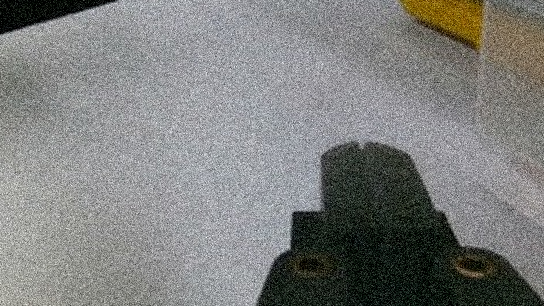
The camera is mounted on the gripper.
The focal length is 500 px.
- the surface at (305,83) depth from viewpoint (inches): 11.5
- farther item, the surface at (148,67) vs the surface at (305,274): surface at (148,67)
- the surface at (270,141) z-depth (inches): 10.0
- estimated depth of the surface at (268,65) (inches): 12.5
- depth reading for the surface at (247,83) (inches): 11.9
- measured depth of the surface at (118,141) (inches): 10.8
